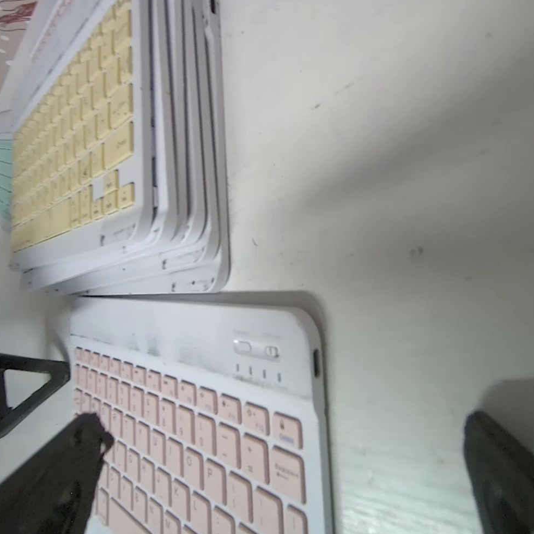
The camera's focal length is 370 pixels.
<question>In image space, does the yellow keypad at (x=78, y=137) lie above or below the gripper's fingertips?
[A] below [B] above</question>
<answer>B</answer>
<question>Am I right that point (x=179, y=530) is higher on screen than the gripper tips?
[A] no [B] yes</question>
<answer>A</answer>
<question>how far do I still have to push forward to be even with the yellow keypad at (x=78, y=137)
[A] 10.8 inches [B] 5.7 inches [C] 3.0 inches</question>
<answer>B</answer>
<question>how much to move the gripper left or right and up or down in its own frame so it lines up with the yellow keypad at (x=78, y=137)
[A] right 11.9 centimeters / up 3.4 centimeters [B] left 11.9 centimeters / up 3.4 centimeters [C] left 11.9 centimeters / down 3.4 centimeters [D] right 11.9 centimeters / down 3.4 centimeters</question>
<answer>B</answer>
